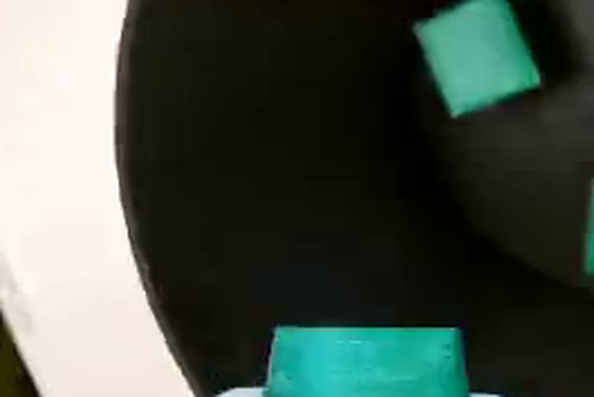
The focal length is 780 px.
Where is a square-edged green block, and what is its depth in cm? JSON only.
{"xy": [476, 50], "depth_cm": 18.5}
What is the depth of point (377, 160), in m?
0.207
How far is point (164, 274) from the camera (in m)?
0.159
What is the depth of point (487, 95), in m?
0.186
